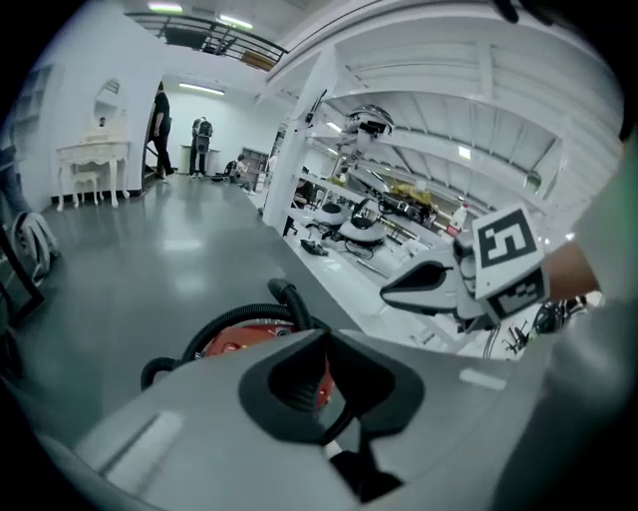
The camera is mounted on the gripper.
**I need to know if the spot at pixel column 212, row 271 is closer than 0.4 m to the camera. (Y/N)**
N.

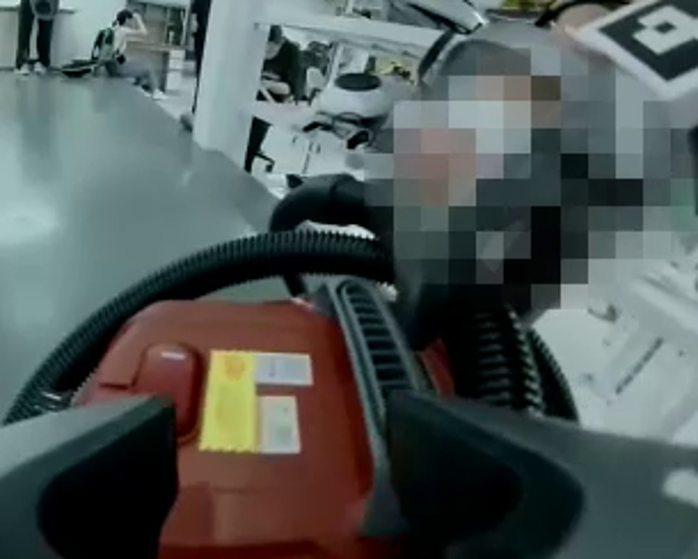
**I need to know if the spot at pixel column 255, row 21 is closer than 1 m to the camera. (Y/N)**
N.

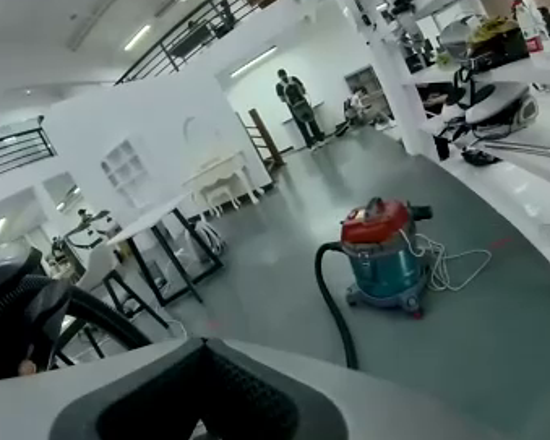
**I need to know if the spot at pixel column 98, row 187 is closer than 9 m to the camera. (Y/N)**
Y.

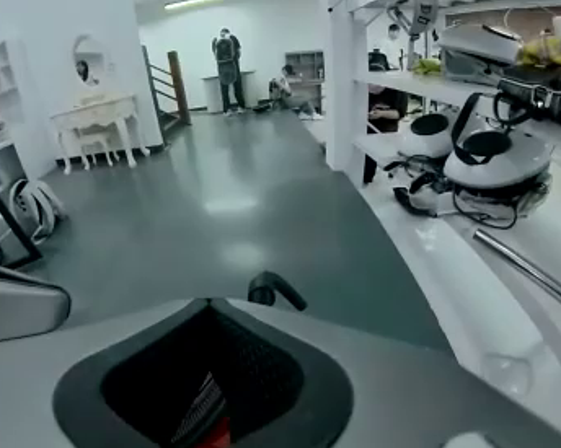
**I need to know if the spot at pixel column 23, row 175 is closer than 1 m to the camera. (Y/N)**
N.

